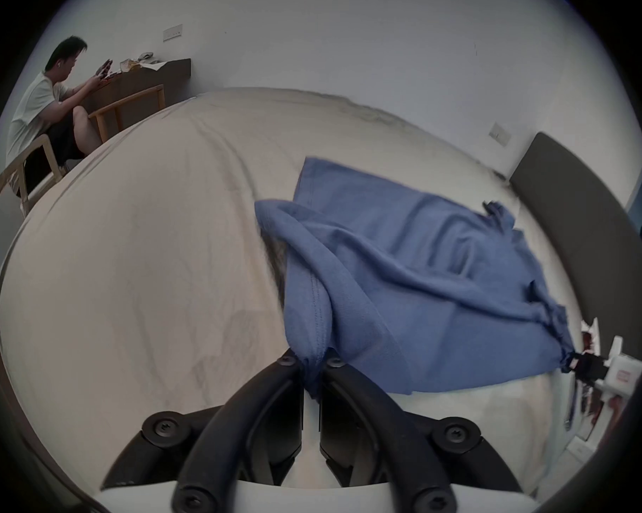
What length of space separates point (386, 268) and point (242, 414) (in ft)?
0.582

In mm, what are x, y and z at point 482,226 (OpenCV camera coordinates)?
(327, -62, 319)

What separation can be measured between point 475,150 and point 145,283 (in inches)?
61.94

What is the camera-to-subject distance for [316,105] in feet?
2.242

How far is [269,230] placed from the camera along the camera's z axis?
209 millimetres

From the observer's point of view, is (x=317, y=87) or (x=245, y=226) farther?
(x=317, y=87)

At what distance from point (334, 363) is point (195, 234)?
205 millimetres

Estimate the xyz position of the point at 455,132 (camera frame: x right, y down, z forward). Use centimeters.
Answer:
(81.9, -75.1, 88.8)

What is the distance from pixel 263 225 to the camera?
0.719 feet

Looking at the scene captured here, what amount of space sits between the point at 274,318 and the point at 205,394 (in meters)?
0.090

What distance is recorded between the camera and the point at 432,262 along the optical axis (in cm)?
23.1

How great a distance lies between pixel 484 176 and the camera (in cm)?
74.2

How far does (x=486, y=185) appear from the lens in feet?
2.074

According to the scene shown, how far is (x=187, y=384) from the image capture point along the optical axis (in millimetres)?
116

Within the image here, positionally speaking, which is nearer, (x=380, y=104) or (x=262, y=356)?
(x=262, y=356)

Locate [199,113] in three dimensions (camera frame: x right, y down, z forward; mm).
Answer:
(-396, -476, 472)

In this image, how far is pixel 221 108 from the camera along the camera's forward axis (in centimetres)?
51.9

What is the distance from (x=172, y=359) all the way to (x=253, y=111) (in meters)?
0.683

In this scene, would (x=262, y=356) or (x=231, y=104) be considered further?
(x=231, y=104)

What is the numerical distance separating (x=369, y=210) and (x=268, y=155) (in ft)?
0.696

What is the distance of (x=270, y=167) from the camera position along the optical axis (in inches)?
12.15

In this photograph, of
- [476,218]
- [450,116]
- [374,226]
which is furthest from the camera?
[450,116]

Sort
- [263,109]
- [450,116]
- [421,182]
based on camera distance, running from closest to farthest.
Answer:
[421,182] → [263,109] → [450,116]
